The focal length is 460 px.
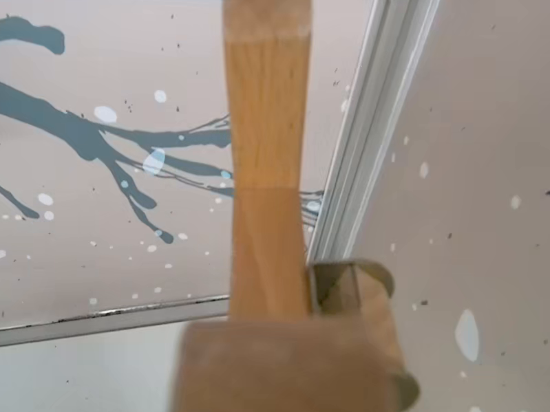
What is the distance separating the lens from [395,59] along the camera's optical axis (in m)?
0.425

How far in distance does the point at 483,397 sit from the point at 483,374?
16 mm

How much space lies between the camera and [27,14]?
1.203ft

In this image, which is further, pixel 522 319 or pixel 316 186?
pixel 316 186

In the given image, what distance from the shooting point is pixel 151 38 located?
1.308 feet

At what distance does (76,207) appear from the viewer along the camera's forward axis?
0.484m

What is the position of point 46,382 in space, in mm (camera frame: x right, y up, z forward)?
(-252, -183, 490)

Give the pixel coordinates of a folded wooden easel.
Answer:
(268, 146)

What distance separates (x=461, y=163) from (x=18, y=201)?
0.409m

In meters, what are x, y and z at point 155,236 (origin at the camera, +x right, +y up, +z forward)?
(-0.138, -0.035, 0.535)

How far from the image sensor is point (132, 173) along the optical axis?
47.5 centimetres

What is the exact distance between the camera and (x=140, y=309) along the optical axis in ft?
1.958

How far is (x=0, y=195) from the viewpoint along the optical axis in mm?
454

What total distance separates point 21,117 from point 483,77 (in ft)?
1.220

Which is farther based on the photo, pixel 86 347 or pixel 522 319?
pixel 86 347

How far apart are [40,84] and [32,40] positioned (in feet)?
0.115

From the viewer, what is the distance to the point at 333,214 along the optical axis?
553 mm

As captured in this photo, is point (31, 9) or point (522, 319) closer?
point (522, 319)
